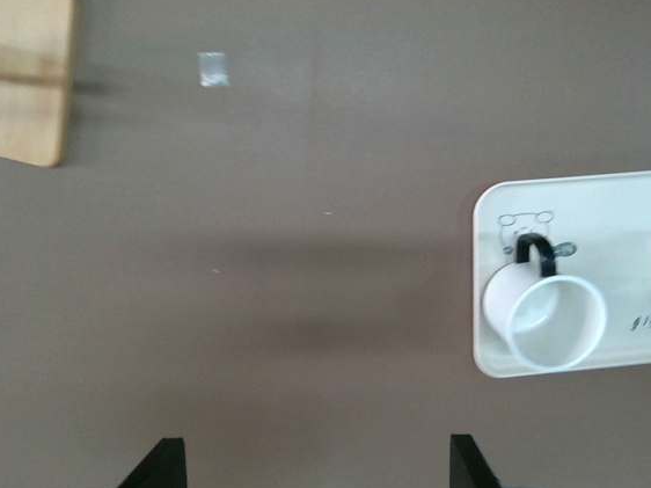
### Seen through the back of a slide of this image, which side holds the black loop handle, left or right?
left

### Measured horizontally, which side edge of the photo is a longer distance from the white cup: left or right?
left

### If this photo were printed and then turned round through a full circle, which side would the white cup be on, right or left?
right

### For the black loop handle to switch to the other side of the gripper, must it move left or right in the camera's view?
left

